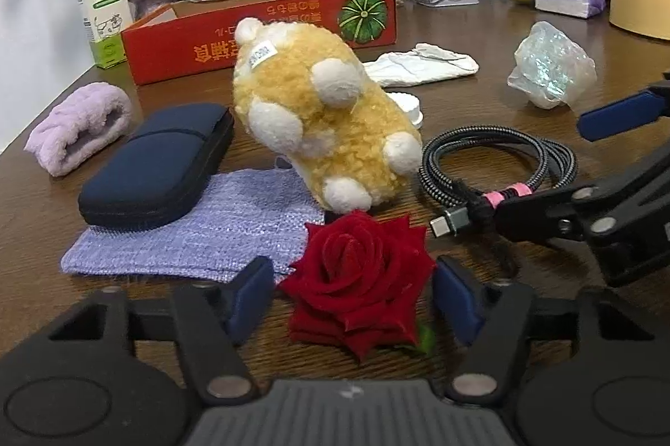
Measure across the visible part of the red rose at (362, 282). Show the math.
Real span: about 4.6 cm
Endpoints: (291, 266), (420, 295)
Span in the image = sqrt((420 - 291)^2 + (295 - 266)^2) = 132 px
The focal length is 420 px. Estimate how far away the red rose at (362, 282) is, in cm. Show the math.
Distance from the camera = focal length * real span / span in the image = 420 * 4.6 / 132 = 14.6 cm
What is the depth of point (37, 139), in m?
0.271
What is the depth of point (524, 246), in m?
0.179
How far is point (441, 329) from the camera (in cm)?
14.5
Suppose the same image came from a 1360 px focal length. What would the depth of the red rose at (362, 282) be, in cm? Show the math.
Distance from the camera = focal length * real span / span in the image = 1360 * 4.6 / 132 = 47.4 cm
